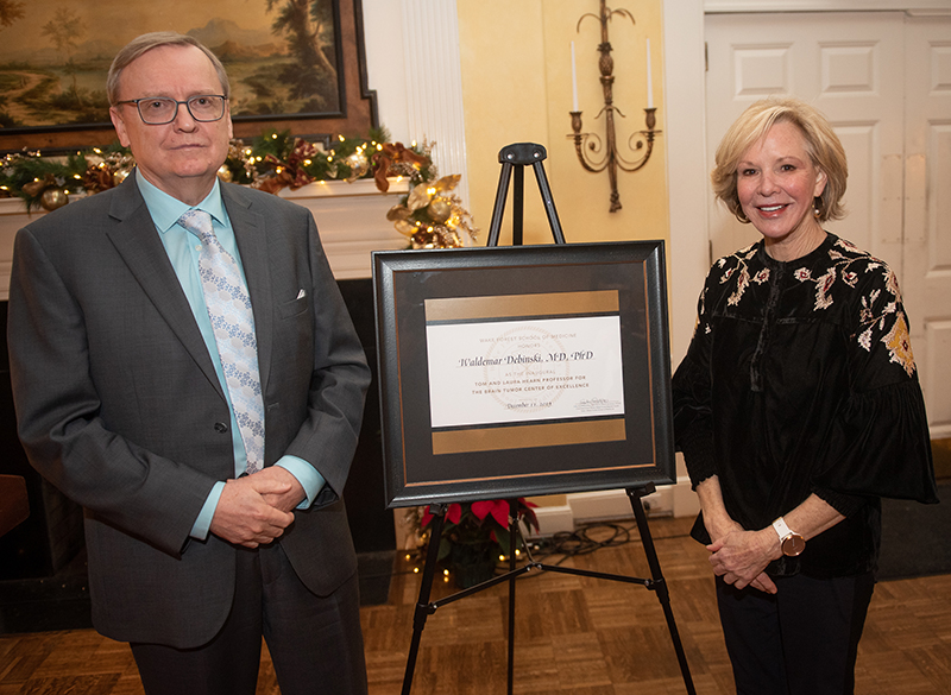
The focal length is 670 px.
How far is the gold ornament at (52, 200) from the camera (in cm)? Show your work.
Opposite edges: (40, 199), (68, 199)
Physical span ≈ 11.0 cm
Span in the image = 68 − 40 = 28 px
Distance = focal length × physical span / span in the image = 670 × 11.0 / 28 = 263.2 cm
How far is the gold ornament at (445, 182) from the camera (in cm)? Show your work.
Opposite edges: (433, 185), (461, 178)
Physical span ≈ 11.6 cm
Span in the image = √((461 − 433)² + (185 − 178)²) = 29 px
Distance = focal length × physical span / span in the image = 670 × 11.6 / 29 = 268.0 cm
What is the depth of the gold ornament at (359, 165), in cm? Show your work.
Opposite edges: (358, 148), (358, 178)
Physical span ≈ 12.2 cm
Span in the image = 178 − 148 = 30 px
Distance = focal length × physical span / span in the image = 670 × 12.2 / 30 = 272.5 cm
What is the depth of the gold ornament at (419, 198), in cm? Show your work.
Opposite edges: (419, 184), (419, 208)
Physical span ≈ 9.7 cm
Span in the image = 208 − 184 = 24 px
Distance = focal length × physical span / span in the image = 670 × 9.7 / 24 = 270.8 cm
